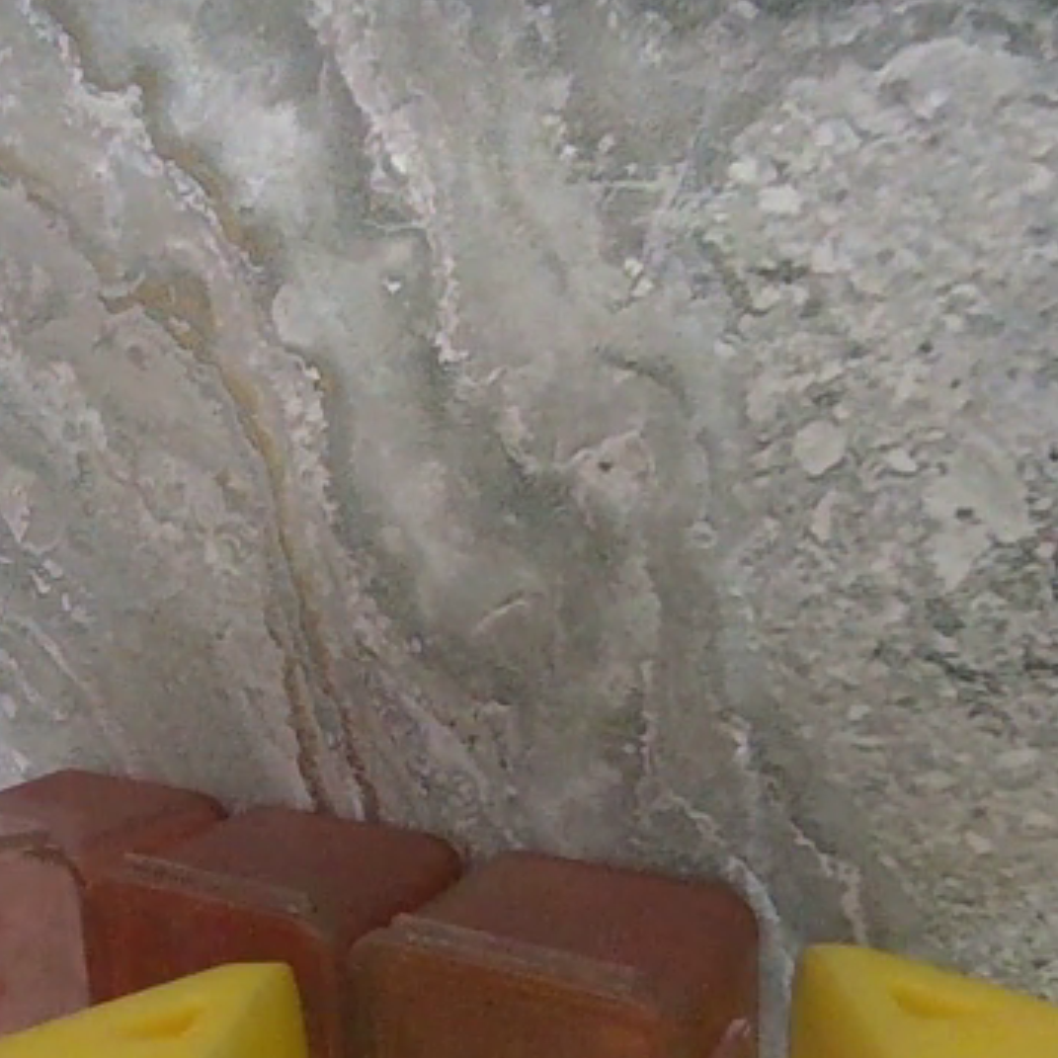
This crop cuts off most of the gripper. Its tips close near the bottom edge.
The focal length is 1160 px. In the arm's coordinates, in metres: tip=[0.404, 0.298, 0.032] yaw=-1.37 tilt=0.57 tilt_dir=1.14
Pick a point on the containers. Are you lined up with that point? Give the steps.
Containers: pixel (546, 1044)
Spot straight below the gripper: (547, 1008)
Gap right in the image ≈ 0.005 m
Gap up in the image ≈ 0.002 m
Image right, in the arm's axes = (cos(yaw), sin(yaw)) = (cos(-1.37), sin(-1.37)) = (0.199, -0.980)
Image up, in the arm's axes = (-sin(yaw), cos(yaw)) = (0.980, 0.199)
Move = gap right × image right + gap up × image up = 0.005 × (0.199, -0.980) + 0.002 × (0.980, 0.199) = (0.003, -0.005) m
New position = tip + move = (0.404, 0.298) + (0.003, -0.005) = (0.407, 0.293) m
Length of the move = √(0.003² + (-0.005)²) = 0.006 m
Lined up (within 0.02 m)? 0.006 < 0.02, so yes
